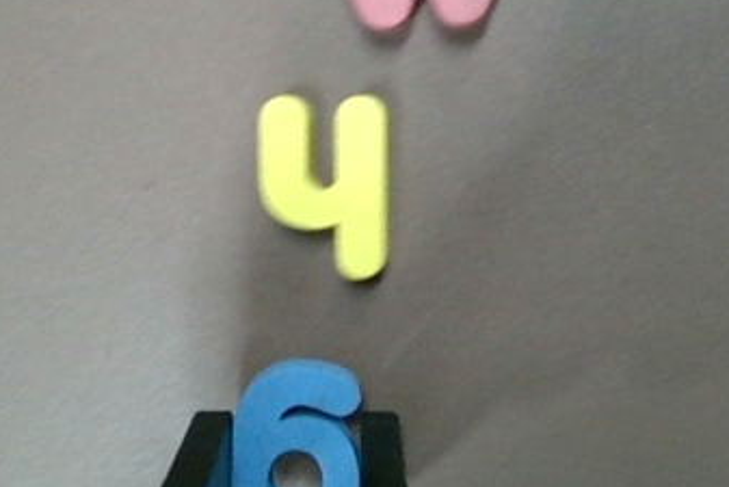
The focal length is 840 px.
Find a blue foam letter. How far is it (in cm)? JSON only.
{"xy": [293, 407], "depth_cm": 15.1}
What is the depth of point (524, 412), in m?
0.159
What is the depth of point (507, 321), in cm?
15.9
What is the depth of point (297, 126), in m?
0.156
